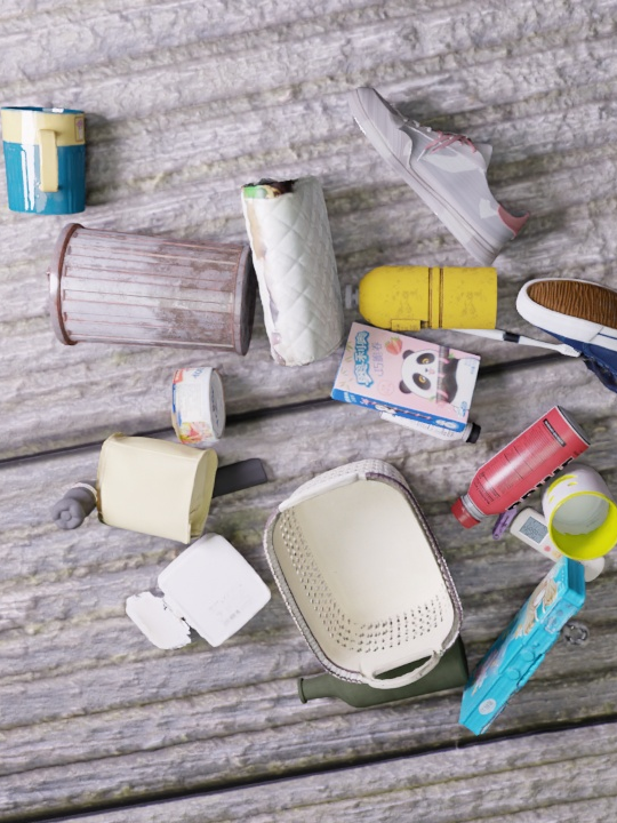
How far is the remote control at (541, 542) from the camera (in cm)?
126.6
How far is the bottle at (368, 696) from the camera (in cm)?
128.4
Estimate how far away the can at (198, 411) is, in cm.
118.3
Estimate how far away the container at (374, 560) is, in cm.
120.6
